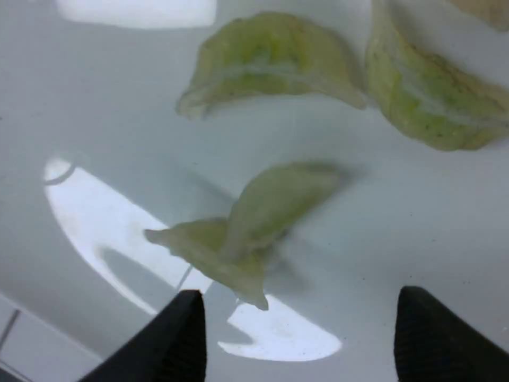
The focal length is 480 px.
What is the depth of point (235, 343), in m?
0.213
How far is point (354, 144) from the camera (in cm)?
16.6
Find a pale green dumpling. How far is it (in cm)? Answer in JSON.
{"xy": [270, 54], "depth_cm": 14.9}
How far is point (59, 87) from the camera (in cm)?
17.6
